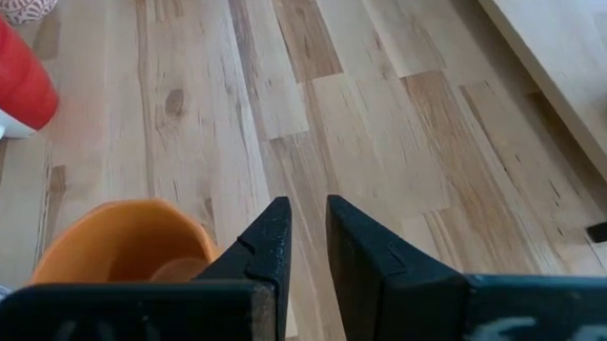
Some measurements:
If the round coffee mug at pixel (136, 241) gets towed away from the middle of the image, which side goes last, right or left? right
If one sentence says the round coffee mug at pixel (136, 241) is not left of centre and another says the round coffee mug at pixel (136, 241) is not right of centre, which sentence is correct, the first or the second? the second
